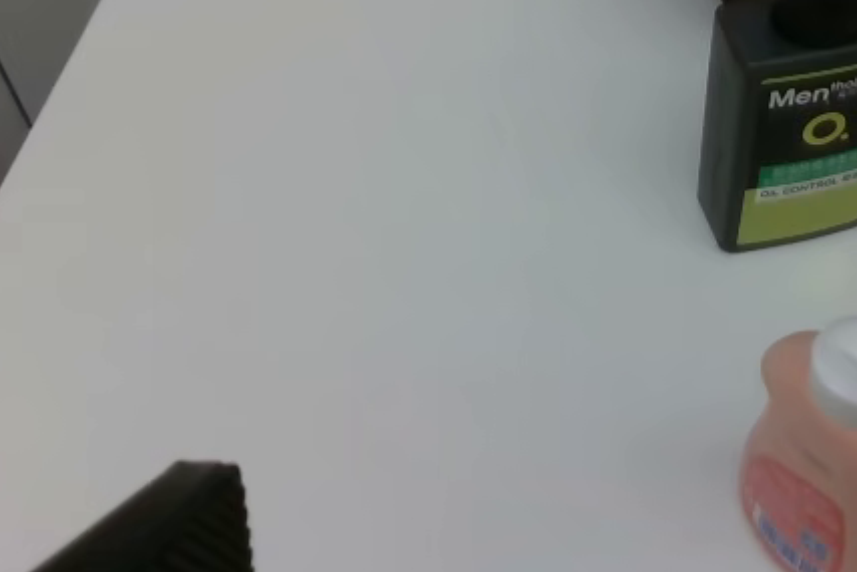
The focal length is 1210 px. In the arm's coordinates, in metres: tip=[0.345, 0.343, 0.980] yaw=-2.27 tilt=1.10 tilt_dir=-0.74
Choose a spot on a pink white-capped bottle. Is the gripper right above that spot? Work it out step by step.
Pink white-capped bottle: pixel (831, 472)
Going straight down, the gripper lands: below the picture
Offset right in the picture ≈ 0.082 m
Offset up in the picture ≈ 0.124 m
Picture right, in the arm's axes = (cos(yaw), sin(yaw)) = (cos(-2.27), sin(-2.27)) = (-0.644, -0.765)
Picture up, in the arm's axes = (-sin(yaw), cos(yaw)) = (0.765, -0.644)
Move = offset right × picture right + offset up × picture up = 0.082 × (-0.644, -0.765) + 0.124 × (0.765, -0.644) = (0.042, -0.143) m
Goal = tip + move = (0.345, 0.343) + (0.042, -0.143) = (0.387, 0.200) m
Distance to move = √(0.042² + (-0.143)²) = 0.149 m
Lined up (within 0.02 m)? 0.149 ≥ 0.02, so no
